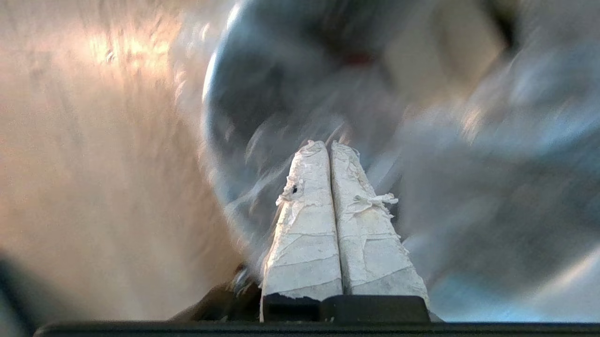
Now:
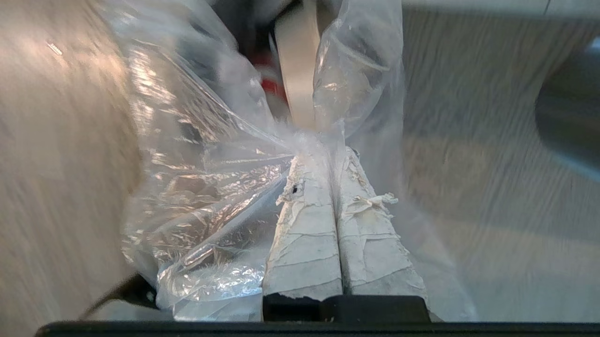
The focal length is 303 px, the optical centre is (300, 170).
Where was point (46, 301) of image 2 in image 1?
[126, 297]
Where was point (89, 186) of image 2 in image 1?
[153, 198]
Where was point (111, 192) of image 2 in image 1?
[174, 205]
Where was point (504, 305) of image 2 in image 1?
out of view
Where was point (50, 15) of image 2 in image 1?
[105, 24]
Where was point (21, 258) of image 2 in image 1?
[103, 258]
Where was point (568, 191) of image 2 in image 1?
out of view
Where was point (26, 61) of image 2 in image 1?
[88, 74]
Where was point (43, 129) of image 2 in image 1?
[108, 141]
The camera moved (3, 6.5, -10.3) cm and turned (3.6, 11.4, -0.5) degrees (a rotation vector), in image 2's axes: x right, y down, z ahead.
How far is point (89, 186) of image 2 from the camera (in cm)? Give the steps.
Match in image 1: (153, 198)
Lens distortion: small
Without the rotation = (153, 198) rotated by (-3.6, -11.4, 0.5) degrees = (67, 221)
Parallax in y = 221 − 186 = 35 px
Pixels from centre = 221 − 170 = 51 px
Depth = (focal length × move down − pixels from centre × move ahead) / parallax = (303 × 6.5 − 51 × (-10.3)) / 35 = (1969.5 − (-525.3)) / 35 = 2494.8 / 35 = 71.3 cm
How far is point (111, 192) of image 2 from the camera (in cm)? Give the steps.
Match in image 1: (174, 205)
Lens distortion: small
Without the rotation = (174, 205) rotated by (-3.6, -11.4, 0.5) degrees = (94, 228)
Parallax in y = 228 − 192 = 36 px
Pixels from centre = 228 − 170 = 58 px
Depth = (focal length × move down − pixels from centre × move ahead) / parallax = (303 × 6.5 − 58 × (-10.3)) / 36 = (1969.5 − (-597.4)) / 36 = 2566.9 / 36 = 71.3 cm
